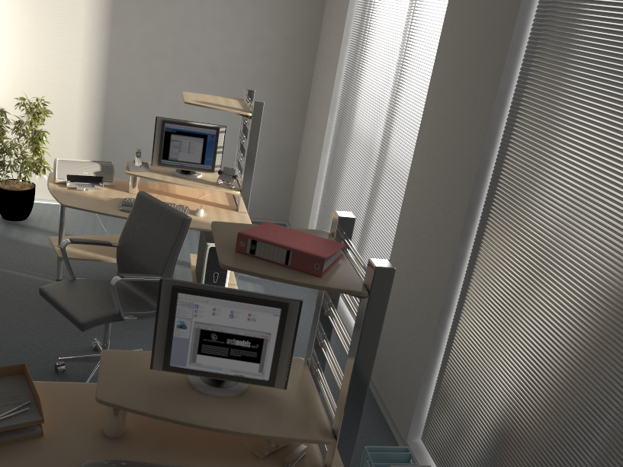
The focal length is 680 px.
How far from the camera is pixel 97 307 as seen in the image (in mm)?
3680

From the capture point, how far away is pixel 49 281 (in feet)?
16.5

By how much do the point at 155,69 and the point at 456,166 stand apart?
371cm

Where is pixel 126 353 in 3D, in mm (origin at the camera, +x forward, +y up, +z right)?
(2692, -478, -737)

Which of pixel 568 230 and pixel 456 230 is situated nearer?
pixel 568 230

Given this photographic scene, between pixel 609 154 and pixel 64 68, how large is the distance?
505 cm

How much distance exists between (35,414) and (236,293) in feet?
2.70

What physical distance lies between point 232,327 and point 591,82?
1.68 m

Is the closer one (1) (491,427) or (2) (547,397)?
(2) (547,397)

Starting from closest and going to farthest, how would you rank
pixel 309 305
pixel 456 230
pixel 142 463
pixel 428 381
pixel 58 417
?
pixel 142 463 → pixel 58 417 → pixel 456 230 → pixel 428 381 → pixel 309 305

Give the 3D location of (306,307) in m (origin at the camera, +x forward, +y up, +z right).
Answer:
(5.37, -0.58, -0.04)

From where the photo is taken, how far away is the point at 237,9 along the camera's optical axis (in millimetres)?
6236

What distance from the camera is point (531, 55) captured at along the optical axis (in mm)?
3092

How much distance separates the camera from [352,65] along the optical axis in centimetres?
562

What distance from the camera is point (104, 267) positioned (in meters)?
5.40

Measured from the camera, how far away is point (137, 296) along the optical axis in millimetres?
3985

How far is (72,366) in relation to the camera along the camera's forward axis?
13.3 ft

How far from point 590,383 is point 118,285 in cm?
270

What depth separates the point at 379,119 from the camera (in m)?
4.96

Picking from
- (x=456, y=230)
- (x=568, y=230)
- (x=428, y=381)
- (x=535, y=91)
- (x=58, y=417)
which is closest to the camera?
(x=58, y=417)

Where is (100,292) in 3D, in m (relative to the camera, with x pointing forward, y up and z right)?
(3.87, -0.34, -1.22)

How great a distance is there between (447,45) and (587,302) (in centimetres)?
179

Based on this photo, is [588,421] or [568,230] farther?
[568,230]
